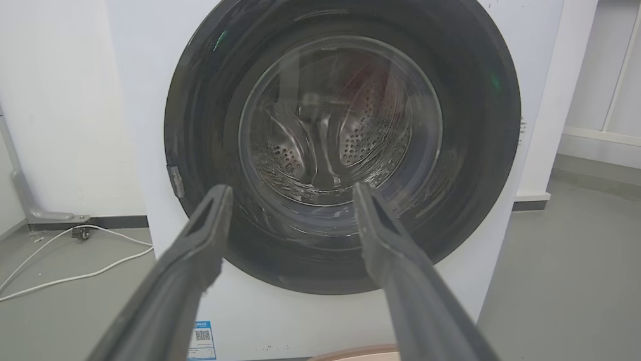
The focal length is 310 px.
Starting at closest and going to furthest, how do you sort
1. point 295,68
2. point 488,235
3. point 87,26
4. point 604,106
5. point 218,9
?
point 218,9, point 295,68, point 488,235, point 87,26, point 604,106

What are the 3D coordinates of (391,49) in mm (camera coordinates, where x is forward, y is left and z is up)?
(421, -94, 175)

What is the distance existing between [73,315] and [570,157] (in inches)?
85.37

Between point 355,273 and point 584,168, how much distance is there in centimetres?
171.0

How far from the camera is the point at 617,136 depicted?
4.904 ft

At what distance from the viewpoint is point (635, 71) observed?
138.0 centimetres

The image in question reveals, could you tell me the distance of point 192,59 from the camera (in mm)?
367

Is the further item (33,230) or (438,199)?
(33,230)

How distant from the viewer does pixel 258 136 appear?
0.481m

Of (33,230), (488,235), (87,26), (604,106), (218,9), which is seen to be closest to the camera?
(218,9)

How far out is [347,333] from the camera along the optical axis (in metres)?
0.630

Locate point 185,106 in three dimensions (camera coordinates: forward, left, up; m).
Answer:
(0.389, 0.175, 0.095)

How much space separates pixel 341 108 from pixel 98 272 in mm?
910

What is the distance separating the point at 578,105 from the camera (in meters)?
1.551

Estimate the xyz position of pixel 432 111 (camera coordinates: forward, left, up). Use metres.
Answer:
(0.477, -0.166, 0.103)

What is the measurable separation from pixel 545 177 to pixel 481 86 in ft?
3.511

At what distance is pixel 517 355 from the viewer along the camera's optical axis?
702 millimetres

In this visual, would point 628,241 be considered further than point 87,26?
Yes

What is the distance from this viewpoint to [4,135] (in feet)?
3.048

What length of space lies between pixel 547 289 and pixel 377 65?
0.845m

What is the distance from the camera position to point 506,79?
414 millimetres

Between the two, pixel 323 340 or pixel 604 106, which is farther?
pixel 604 106

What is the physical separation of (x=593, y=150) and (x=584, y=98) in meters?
0.267
